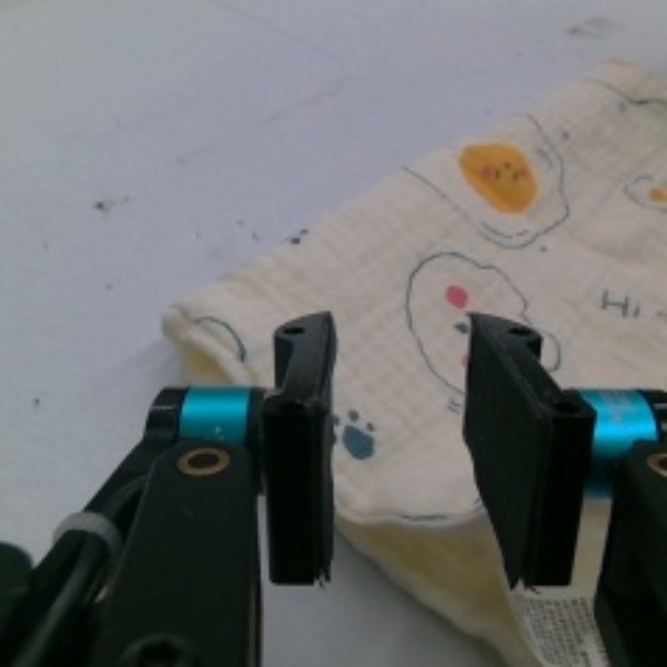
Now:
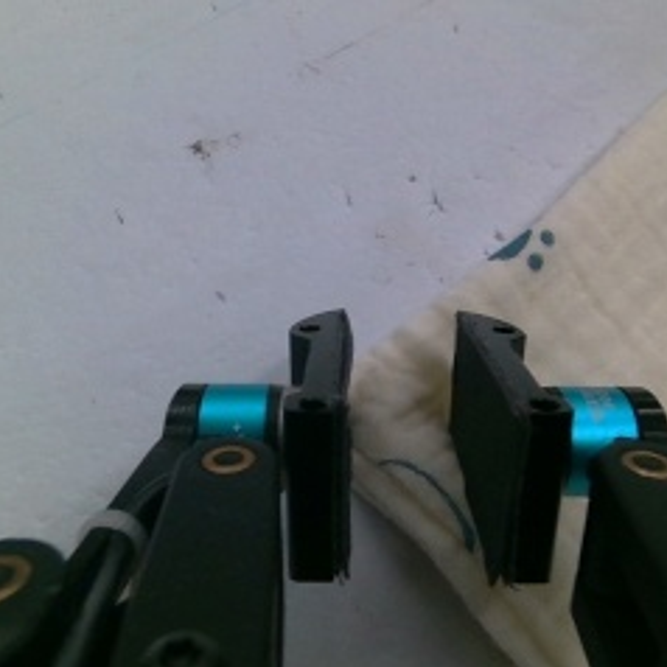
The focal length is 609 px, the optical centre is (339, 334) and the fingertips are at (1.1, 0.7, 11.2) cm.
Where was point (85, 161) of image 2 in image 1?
[23, 212]
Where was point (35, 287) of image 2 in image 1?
out of view
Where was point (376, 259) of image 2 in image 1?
[212, 266]
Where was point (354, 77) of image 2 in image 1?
[210, 165]
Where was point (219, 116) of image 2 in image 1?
[116, 187]
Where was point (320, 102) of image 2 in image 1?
[185, 179]
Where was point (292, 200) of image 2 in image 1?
[161, 234]
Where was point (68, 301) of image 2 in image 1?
[8, 290]
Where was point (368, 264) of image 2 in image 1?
[206, 269]
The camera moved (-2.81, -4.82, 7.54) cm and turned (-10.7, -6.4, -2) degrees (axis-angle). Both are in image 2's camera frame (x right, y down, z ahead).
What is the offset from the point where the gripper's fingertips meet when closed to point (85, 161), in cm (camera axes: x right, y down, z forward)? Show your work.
Same point in image 1: (23, 212)
Lens distortion: small
Corrected for the turn = (23, 212) rotated by (10.7, 6.4, 2) degrees = (96, 87)
Shift in y = 87 - 161 = -74 px
Pixels from centre = 87 - 334 = -247 px
Depth = (focal length · move down - pixels from centre · move ahead) / shift = (609 · (-4.82) - (-247) · 7.54) / (-74) = (-2935.38 - (-1862.38)) / (-74) = -1073 / (-74) = 14.5 cm
Right of the camera = (x - centre x) · depth / focal length = (85 - 339) · 14.5 / 609 = -6.0 cm
Down from the camera = (y - centre y) · depth / focal length = (161 - 334) · 14.5 / 609 = -4.1 cm
Offset = (right, down, depth) - fingertips = (-6.0, -4.1, 14.5) - (1.1, 0.7, 11.2) = (-7.1, -4.8, 3.3) cm
Is that point where the fingertips would close? no
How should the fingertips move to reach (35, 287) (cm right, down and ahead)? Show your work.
Same point in image 1: out of view, so can't triangulate
Depth ≈ 12.7 cm
Right of the camera = (x - centre x) · depth / focal length = (35 - 339) · 12.7 / 609 = -6.3 cm
Down from the camera = (y - centre y) · depth / focal length = (287 - 334) · 12.7 / 609 = -1.0 cm
Offset = (right, down, depth) - fingertips = (-6.3, -1.0, 12.7) - (1.1, 0.7, 11.2) = (-7.4, -1.7, 1.5) cm
Is that point where the fingertips would close? no
